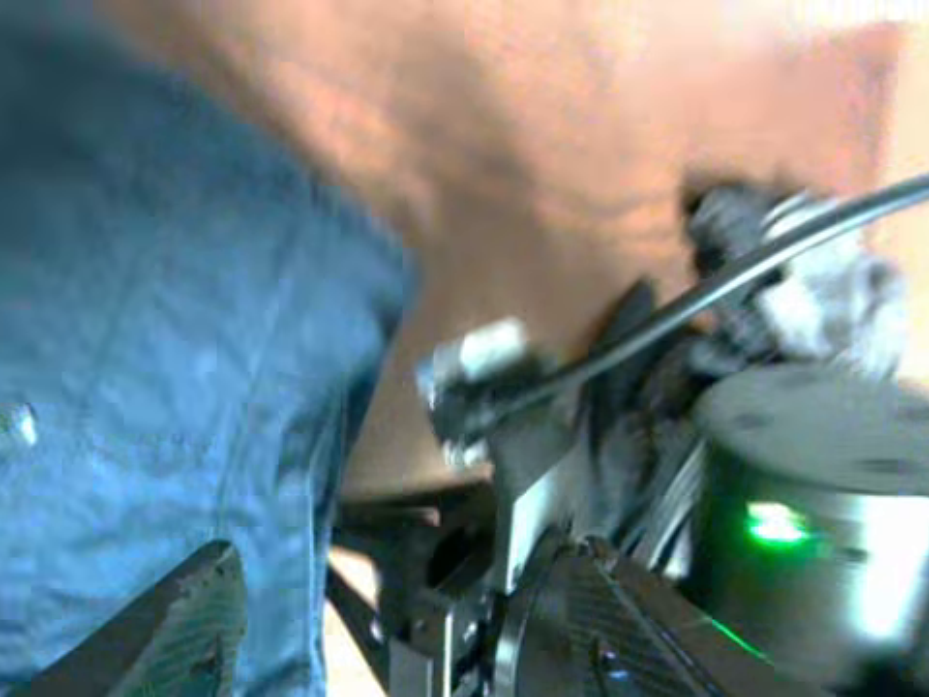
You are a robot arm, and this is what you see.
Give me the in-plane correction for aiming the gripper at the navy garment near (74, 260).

11 cm left and 0 cm up

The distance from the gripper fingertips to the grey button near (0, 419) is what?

roughly 18 cm

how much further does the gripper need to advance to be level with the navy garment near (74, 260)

roughly 14 cm

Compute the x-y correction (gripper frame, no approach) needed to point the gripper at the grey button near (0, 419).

13 cm left and 4 cm down

